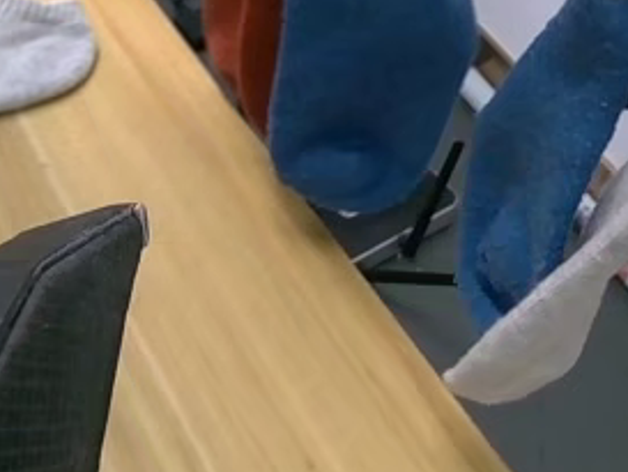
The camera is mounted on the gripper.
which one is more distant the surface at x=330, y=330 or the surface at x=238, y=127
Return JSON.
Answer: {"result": "surface at x=238, y=127"}
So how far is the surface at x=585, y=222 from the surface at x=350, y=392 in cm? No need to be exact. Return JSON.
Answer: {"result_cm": 14}
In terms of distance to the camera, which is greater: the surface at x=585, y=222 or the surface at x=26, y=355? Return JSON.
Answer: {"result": "surface at x=585, y=222"}
